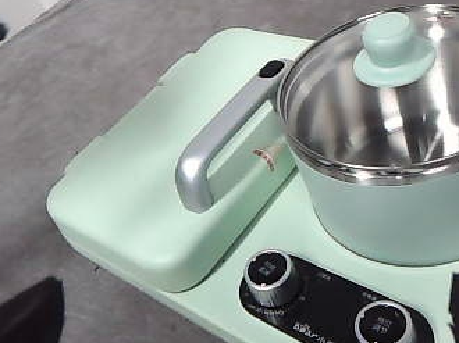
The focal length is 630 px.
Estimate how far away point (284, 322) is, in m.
0.395
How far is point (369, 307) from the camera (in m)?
0.364
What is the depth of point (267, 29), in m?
0.756
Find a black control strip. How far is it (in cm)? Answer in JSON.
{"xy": [317, 320], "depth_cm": 38.9}
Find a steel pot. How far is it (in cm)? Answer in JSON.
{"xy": [406, 109], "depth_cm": 38.8}
